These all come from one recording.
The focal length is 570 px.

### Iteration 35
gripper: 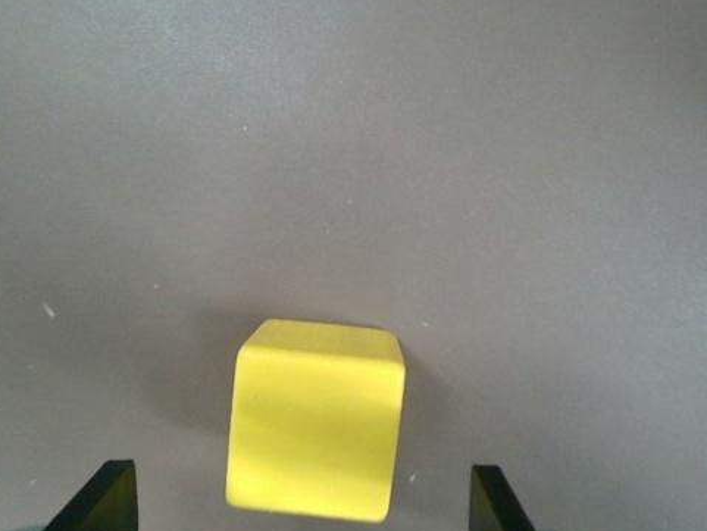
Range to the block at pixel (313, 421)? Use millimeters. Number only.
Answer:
160

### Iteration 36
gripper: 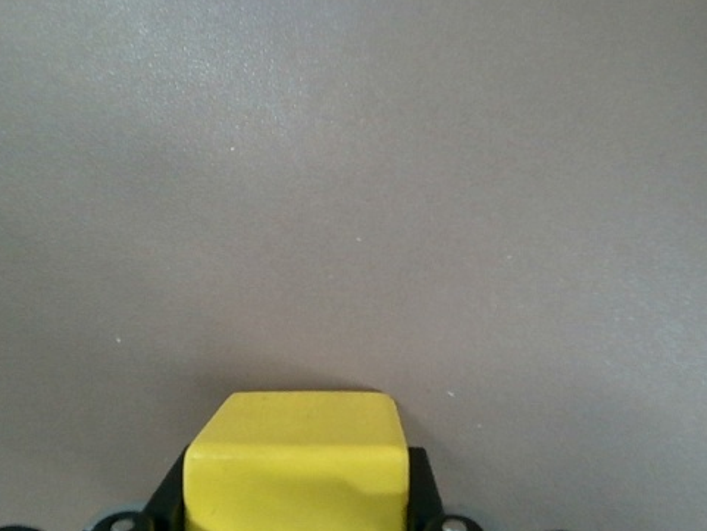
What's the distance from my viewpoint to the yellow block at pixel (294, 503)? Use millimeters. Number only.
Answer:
116

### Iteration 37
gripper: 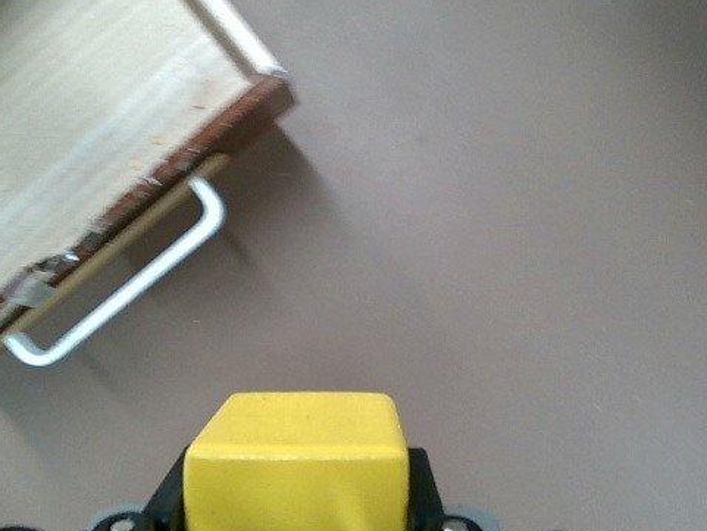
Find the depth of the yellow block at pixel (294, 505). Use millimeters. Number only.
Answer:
116

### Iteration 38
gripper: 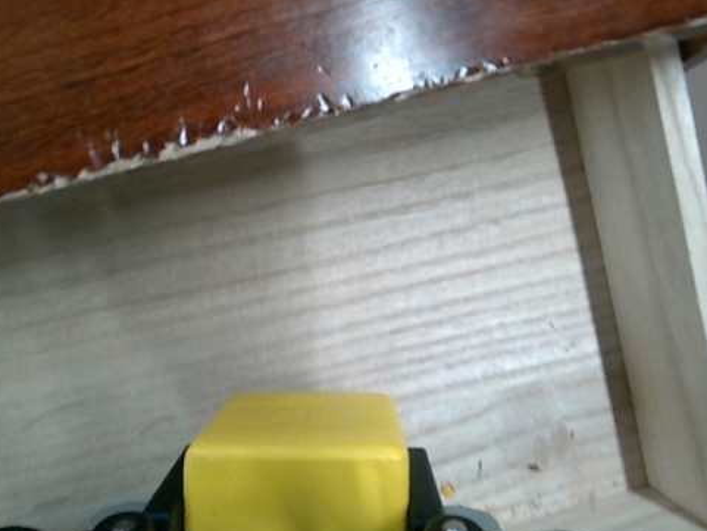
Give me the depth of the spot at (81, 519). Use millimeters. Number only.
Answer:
208
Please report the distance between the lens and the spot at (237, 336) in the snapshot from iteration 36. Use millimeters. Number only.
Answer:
168
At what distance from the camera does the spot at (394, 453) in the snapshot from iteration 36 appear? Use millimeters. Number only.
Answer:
119
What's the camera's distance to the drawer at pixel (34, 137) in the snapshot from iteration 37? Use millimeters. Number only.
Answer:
380
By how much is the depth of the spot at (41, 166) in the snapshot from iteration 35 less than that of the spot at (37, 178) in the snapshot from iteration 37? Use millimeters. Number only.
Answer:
178
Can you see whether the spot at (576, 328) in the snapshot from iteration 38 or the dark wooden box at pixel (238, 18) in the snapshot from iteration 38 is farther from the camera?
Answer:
spot at (576, 328) in the snapshot from iteration 38
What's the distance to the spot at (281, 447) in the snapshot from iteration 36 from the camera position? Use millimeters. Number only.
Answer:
118
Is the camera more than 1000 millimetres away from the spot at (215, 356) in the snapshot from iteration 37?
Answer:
No.
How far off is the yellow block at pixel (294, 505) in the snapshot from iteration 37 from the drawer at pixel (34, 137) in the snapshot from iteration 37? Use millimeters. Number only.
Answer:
361
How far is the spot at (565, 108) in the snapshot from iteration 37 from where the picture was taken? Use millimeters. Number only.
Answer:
482
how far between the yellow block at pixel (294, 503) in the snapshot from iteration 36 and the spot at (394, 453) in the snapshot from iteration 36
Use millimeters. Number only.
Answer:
23
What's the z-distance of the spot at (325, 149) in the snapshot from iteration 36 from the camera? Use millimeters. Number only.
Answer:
165
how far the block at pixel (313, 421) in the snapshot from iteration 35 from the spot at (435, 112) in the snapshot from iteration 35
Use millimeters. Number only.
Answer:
114
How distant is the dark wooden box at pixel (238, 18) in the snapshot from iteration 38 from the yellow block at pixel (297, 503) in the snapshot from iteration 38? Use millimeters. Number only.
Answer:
106
